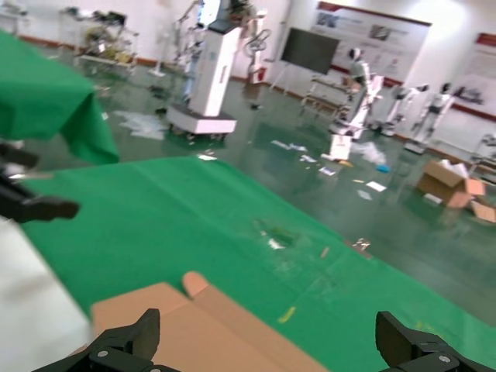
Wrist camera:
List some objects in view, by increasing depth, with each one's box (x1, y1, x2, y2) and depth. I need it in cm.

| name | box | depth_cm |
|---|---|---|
| brown cardboard box | [92, 273, 327, 372] | 39.8 |
| brown cardboard box | [417, 160, 485, 208] | 339.8 |
| white paper scrap | [367, 181, 387, 192] | 352.9 |
| blue plastic object | [377, 164, 391, 173] | 419.8 |
| white wheeled robot | [329, 48, 384, 140] | 493.7 |
| wall poster | [453, 33, 496, 121] | 551.6 |
| white wheeled robot | [405, 83, 454, 154] | 555.5 |
| wall poster | [312, 2, 431, 85] | 606.8 |
| white wheeled robot | [370, 84, 429, 136] | 612.6 |
| black display screen | [281, 28, 339, 74] | 673.4 |

